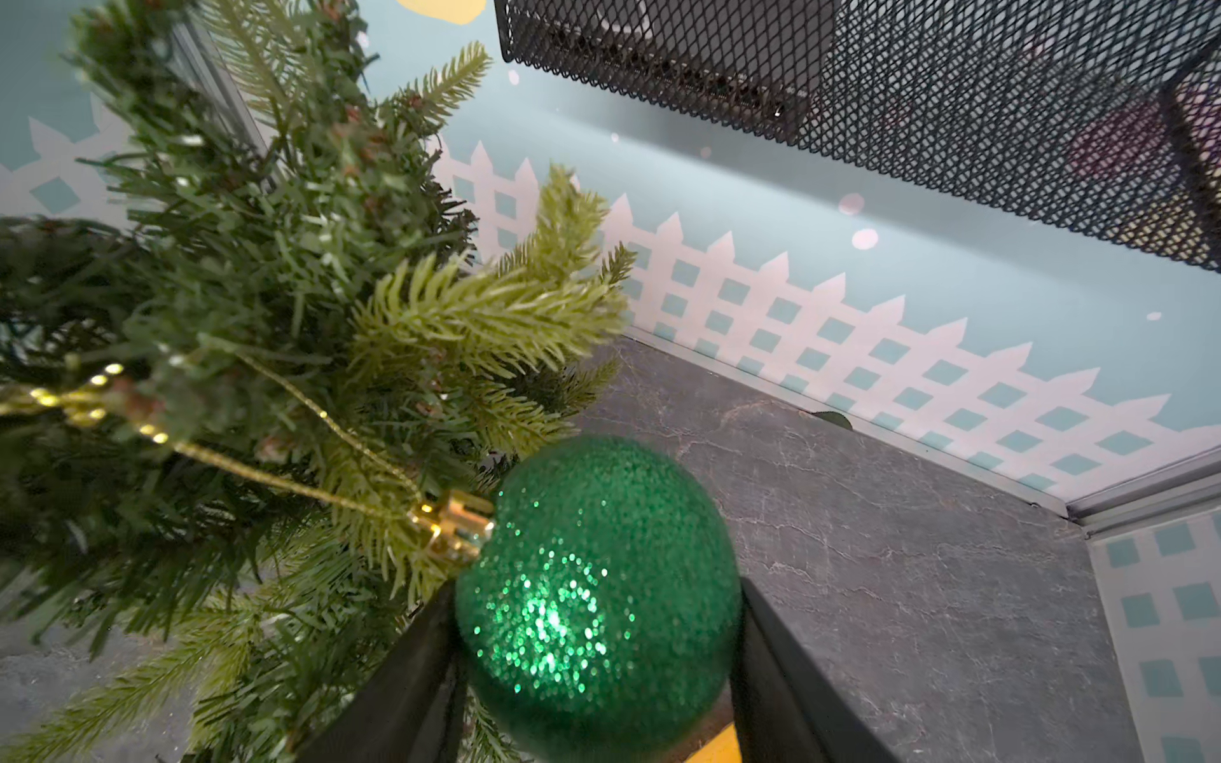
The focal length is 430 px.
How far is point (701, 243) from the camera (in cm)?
48.0
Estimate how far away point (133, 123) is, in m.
0.085
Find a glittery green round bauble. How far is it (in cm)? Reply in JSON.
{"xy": [600, 592], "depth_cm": 7.6}
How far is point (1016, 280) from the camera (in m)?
0.388
